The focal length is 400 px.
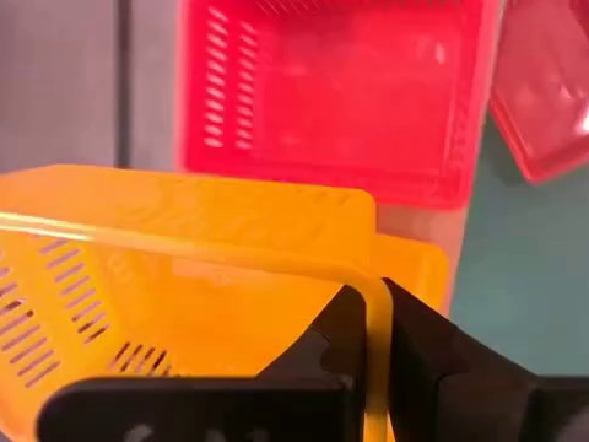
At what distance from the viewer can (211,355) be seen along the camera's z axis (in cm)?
19.2

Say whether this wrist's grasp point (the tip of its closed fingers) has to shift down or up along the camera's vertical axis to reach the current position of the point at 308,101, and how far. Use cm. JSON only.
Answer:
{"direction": "up", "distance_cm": 10.2}

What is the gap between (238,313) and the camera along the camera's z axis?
186 millimetres

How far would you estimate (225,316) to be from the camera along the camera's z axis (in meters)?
0.189

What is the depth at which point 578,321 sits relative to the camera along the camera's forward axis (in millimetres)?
339

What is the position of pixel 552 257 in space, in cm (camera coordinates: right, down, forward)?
(24.1, 3.4, 34.7)

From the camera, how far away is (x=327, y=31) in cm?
25.9

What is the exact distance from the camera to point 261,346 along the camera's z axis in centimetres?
18.6

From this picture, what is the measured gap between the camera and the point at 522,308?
0.360 m

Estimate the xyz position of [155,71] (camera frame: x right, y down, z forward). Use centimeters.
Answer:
(-18.4, -19.9, 55.1)

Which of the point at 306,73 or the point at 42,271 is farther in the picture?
the point at 306,73

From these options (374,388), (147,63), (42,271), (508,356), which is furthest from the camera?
(147,63)

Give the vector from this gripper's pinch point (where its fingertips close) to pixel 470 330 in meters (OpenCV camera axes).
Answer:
(0.156, 0.090, 0.274)

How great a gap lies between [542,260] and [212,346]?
315 millimetres

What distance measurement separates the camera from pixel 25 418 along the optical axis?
0.167 m

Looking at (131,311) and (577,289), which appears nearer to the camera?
(131,311)

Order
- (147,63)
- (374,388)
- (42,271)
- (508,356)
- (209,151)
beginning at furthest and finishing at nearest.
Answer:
(147,63) > (508,356) > (209,151) > (42,271) > (374,388)

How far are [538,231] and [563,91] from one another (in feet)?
0.420

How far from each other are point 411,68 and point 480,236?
0.207m

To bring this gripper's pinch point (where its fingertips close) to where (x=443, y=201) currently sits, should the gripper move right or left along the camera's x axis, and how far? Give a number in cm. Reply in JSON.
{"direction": "right", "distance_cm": 5.6}

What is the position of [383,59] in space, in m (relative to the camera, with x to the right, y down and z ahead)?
(0.056, -0.101, 0.245)

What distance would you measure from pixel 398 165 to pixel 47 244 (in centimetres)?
18.8

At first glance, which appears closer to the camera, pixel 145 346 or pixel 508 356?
pixel 145 346

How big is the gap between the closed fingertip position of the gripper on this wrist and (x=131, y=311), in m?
0.140

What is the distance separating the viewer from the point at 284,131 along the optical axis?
282mm

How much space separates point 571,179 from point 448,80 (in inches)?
7.91

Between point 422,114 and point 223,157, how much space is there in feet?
0.433
